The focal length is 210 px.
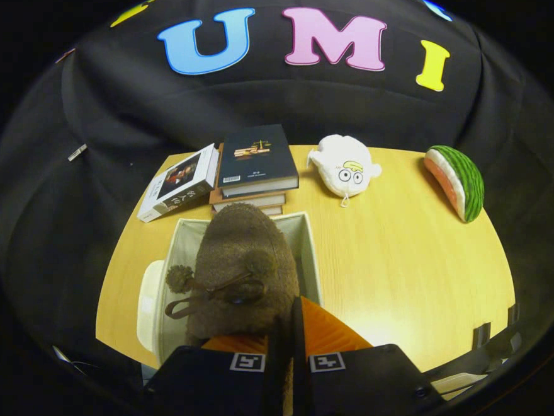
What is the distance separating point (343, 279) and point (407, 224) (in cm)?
24.6

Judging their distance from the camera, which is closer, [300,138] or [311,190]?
[311,190]

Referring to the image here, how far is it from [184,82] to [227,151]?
15.39 inches

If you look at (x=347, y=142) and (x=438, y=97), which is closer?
(x=347, y=142)

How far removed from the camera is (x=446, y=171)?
45.1 cm

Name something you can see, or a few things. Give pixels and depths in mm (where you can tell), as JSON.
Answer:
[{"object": "white plush toy", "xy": [346, 166], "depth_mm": 467}, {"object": "brown fuzzy shoe", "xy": [242, 265], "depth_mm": 125}, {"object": "open storage box", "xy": [310, 246]}, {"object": "watermelon-slice plush", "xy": [456, 182], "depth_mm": 415}, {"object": "wooden table", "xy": [410, 259], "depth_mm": 385}]

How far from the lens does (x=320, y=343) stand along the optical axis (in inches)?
3.02

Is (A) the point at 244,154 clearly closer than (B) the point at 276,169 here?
No

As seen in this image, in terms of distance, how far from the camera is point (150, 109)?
58.7cm

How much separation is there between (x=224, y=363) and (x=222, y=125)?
0.800 m

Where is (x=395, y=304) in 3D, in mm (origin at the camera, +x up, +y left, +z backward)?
(-220, -236, -322)

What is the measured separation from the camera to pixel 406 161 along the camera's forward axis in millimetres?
633

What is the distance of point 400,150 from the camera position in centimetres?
68.0

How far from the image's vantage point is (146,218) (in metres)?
0.531

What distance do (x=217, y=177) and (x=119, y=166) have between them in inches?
26.91

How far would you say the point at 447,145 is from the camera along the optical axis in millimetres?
783

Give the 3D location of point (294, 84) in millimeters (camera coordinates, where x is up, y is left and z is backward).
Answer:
(492, -53, -592)

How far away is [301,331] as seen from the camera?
0.090m
